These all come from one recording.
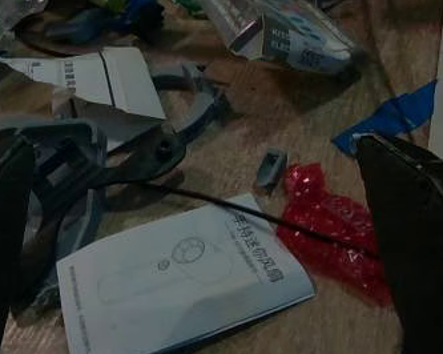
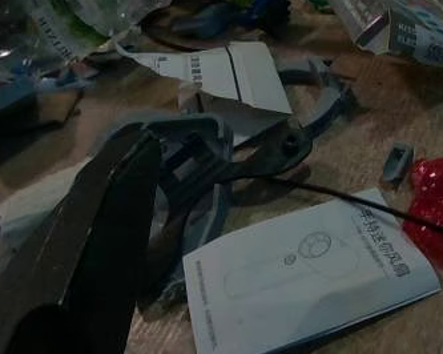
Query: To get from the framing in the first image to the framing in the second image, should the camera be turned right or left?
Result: left
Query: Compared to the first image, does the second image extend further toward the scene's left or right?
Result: left
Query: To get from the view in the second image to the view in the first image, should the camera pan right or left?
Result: right
